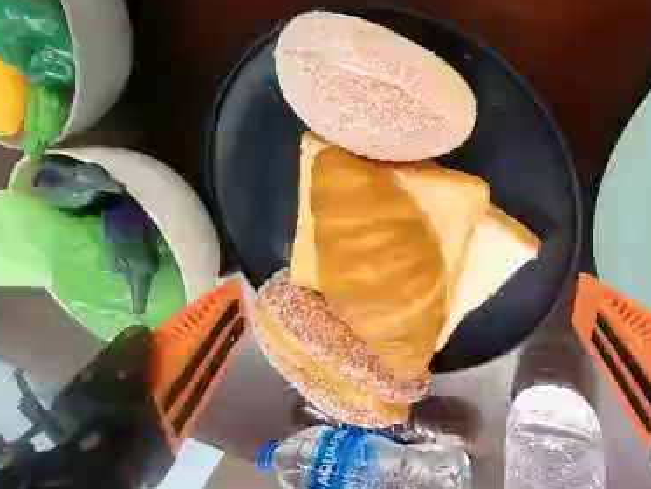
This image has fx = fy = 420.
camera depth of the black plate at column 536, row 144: 0.206 m
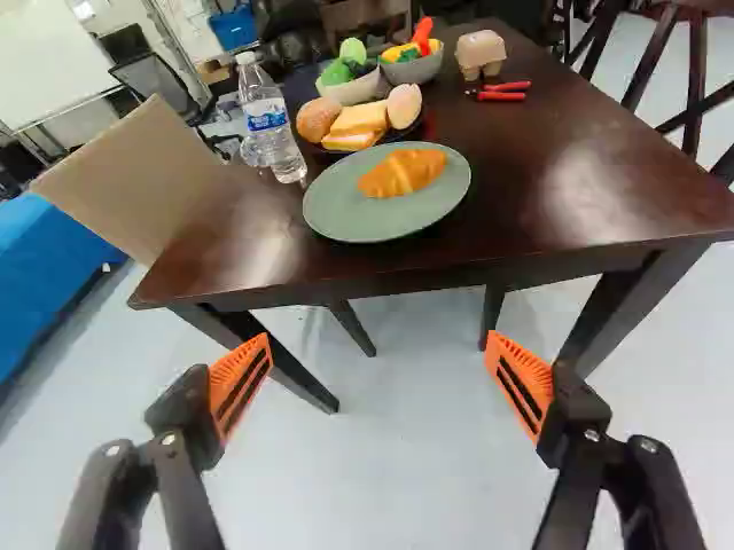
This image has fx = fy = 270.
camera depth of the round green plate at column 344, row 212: 0.402 m
